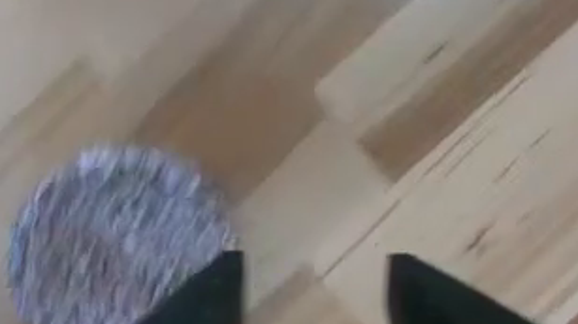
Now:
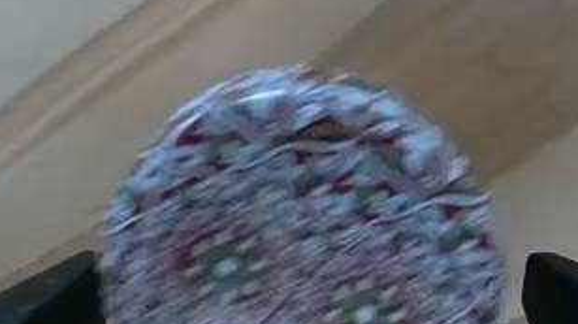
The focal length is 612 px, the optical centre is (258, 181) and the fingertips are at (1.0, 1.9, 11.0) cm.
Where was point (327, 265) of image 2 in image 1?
[135, 247]
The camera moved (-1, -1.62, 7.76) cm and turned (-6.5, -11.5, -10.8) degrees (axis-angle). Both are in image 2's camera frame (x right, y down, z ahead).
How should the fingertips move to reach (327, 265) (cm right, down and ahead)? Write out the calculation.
In image 1: (135, 247)
Lens distortion: small
With the camera's turn undone = (135, 247) rotated by (6.5, 11.5, 10.8) degrees = (256, 165)
Shift in y = 165 − 265 = -100 px
Pixels from centre = 165 − 181 = -16 px
Depth = (focal length × move down − pixels from centre × move ahead) / shift = (612 × (-1.62) − (-16) × 7.76) / (-100) = (-991.44 − (-124.16)) / (-100) = -867.28 / (-100) = 8.7 cm
Right of the camera = (x − centre x) × depth / focal length = (327 − 258) × 8.7 / 612 = 1.0 cm
Down from the camera = (y − centre y) × depth / focal length = (265 − 181) × 8.7 / 612 = 1.2 cm
Offset = (right, down, depth) − fingertips = (1.0, 1.2, 8.7) − (1.0, 1.9, 11.0) = (0.0, -0.7, -2.3) cm
If I closed now, would that point be between the fingertips? maybe
